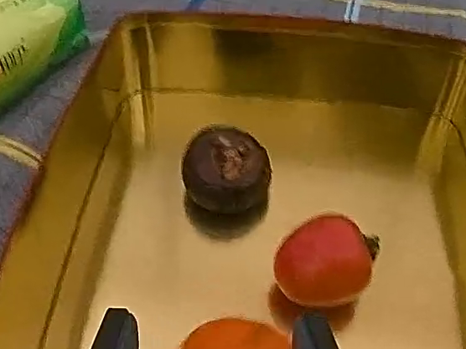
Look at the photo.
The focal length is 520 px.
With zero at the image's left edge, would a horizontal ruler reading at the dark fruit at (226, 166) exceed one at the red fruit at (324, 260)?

no

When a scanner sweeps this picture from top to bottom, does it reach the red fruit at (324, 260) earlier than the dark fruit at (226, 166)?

no

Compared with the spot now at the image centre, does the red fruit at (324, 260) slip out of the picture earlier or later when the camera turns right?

later

